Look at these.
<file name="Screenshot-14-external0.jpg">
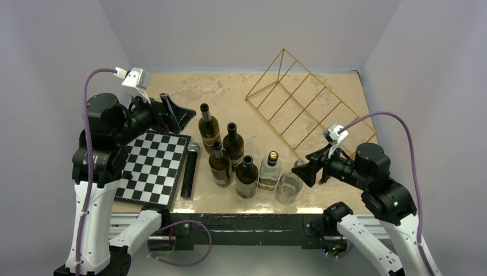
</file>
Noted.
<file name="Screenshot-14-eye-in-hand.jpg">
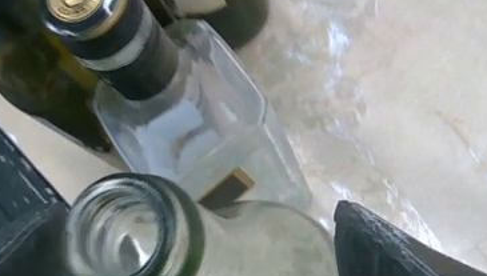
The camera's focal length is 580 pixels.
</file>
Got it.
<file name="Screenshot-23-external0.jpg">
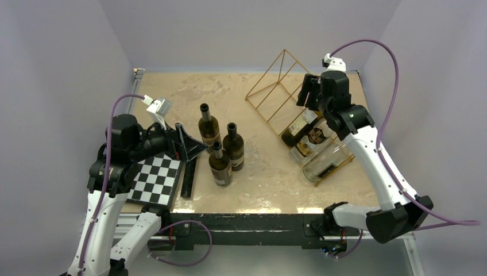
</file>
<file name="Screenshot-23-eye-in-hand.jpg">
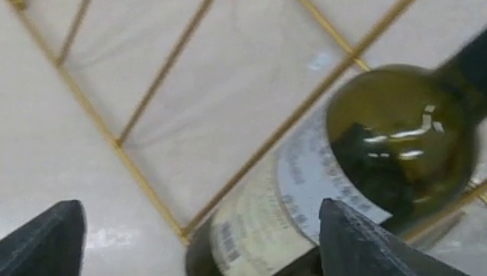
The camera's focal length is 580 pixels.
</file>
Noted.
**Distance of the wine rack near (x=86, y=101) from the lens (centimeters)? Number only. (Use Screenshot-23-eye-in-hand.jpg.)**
46.6

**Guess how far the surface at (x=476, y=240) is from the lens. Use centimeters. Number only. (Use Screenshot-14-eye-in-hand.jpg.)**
38.8

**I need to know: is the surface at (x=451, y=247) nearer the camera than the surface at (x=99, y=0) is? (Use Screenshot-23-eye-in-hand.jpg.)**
yes

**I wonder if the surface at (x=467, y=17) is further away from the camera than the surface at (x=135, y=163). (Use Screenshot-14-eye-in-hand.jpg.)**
yes

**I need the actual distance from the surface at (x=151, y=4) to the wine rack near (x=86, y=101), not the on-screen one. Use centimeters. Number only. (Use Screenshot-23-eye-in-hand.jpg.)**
9.7

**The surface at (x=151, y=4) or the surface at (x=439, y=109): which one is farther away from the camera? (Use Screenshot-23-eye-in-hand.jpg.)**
surface at (x=151, y=4)

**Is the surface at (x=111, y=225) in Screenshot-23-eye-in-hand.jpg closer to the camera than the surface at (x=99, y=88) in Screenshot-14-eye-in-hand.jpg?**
no

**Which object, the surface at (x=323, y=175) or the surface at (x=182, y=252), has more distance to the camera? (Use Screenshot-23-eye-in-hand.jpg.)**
surface at (x=182, y=252)

